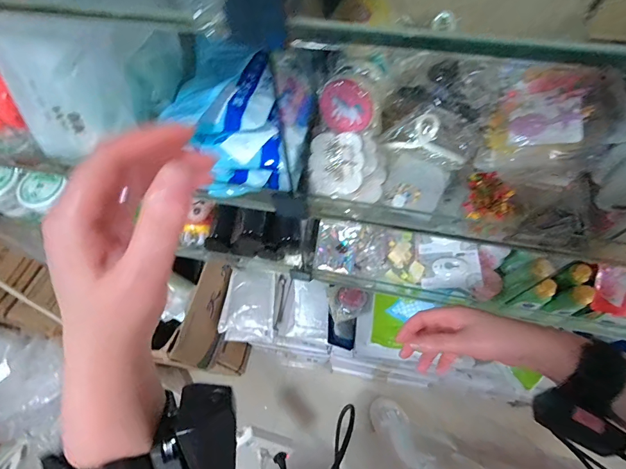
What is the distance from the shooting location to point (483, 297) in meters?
0.636

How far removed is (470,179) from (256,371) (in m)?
1.074

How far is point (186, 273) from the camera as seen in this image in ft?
2.919

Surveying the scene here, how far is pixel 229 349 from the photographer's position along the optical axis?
1.232 m

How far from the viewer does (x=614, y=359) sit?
1.079ft

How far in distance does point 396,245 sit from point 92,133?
506 mm

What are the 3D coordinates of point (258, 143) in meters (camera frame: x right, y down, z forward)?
(-0.064, -0.108, 0.426)

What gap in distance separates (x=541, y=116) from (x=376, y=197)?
204 mm

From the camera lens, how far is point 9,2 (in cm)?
27.8

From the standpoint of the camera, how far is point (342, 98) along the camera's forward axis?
0.433 metres

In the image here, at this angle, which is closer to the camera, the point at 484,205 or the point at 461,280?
the point at 484,205

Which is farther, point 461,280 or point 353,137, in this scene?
point 461,280

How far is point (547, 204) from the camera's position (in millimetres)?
444

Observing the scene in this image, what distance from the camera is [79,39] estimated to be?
1.137 ft

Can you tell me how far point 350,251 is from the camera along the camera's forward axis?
25.59 inches

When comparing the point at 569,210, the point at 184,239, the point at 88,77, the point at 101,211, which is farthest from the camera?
the point at 184,239

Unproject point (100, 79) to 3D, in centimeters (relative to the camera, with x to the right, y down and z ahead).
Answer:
(-23.1, -16.9, 39.0)

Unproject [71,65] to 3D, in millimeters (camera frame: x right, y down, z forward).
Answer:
(-237, -166, 353)

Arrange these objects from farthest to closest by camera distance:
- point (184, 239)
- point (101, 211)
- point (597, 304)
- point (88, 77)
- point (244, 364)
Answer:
point (244, 364)
point (184, 239)
point (597, 304)
point (88, 77)
point (101, 211)

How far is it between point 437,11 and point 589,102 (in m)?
0.202

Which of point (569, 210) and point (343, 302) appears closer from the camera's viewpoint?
point (569, 210)

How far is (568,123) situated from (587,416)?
293 millimetres

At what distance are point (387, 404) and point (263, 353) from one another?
1.486 ft
